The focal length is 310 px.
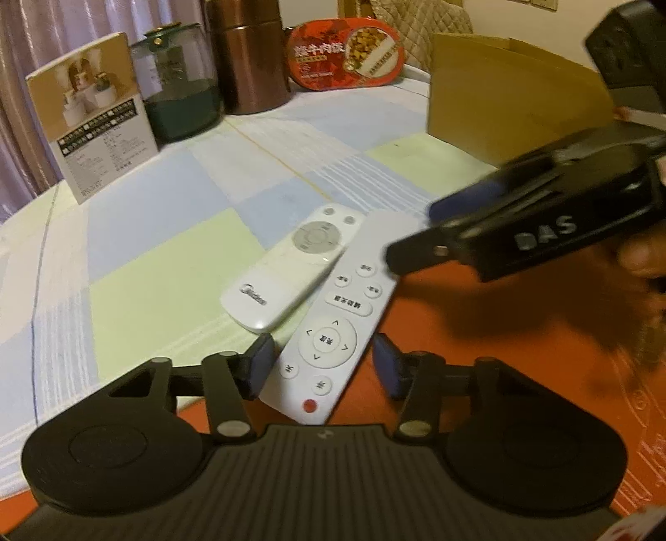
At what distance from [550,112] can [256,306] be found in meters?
0.28

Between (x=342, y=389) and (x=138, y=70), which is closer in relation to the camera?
(x=342, y=389)

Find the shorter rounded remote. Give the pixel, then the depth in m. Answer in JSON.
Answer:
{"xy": [291, 271], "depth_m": 0.186}

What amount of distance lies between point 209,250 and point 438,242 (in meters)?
0.17

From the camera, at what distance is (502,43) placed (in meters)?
0.30

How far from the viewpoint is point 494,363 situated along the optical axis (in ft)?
0.28

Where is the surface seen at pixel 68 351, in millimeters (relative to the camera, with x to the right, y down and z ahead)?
(-189, 64, 164)

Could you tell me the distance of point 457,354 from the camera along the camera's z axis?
158 mm

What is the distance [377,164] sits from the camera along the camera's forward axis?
0.29m

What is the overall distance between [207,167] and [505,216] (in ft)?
0.99

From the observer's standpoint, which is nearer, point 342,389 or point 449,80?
point 342,389

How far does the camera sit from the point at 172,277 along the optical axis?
0.681 feet

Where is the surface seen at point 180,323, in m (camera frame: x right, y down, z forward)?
(-0.092, 0.037, 0.181)

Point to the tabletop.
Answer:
[479,354]

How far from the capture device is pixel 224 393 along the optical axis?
75 millimetres

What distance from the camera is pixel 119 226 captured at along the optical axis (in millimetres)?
255

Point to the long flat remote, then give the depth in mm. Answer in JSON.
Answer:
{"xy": [333, 332], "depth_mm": 160}

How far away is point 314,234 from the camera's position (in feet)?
0.67

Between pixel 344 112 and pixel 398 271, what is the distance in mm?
314

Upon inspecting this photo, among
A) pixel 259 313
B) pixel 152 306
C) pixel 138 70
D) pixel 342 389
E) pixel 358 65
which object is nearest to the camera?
pixel 342 389
